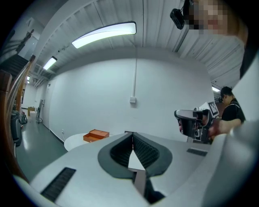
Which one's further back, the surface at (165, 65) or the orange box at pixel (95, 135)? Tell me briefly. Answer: The surface at (165, 65) is deeper.
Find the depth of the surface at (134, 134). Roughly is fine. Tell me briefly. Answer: Estimated at 10 centimetres.
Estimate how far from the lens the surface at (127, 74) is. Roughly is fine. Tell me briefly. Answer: About 102 centimetres.
